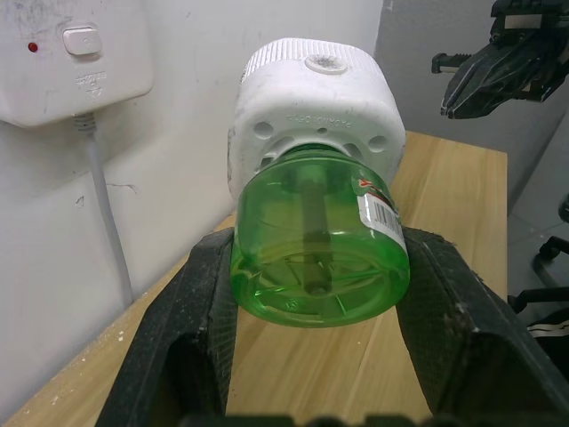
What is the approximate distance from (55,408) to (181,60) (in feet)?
0.881

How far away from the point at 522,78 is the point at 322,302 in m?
0.189

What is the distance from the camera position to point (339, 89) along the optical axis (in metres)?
0.089

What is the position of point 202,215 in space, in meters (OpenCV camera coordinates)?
(-0.087, 0.004, 0.378)

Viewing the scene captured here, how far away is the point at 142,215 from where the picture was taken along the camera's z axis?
0.296m

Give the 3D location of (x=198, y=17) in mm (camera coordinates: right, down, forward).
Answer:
(-70, -159, 286)

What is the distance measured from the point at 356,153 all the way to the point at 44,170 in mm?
198

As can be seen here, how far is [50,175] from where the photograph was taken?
213mm

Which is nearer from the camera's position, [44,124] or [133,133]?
[44,124]

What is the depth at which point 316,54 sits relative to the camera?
0.328 ft

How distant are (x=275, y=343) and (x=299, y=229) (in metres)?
0.232

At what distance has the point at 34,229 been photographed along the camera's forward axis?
0.216m

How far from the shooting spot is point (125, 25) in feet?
0.644

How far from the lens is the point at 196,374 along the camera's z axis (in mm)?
62

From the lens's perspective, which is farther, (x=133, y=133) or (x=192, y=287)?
(x=133, y=133)

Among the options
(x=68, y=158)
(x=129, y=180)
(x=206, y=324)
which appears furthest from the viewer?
(x=129, y=180)

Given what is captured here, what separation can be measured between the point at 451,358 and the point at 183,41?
29.1cm

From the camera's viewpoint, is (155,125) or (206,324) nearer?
(206,324)

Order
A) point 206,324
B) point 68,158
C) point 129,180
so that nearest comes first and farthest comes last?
point 206,324 < point 68,158 < point 129,180

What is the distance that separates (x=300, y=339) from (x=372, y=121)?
9.02 inches

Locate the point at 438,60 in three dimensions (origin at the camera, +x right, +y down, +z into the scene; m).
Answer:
(0.111, -0.109, 0.251)

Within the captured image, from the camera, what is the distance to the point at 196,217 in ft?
1.216

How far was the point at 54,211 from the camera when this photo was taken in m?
0.224
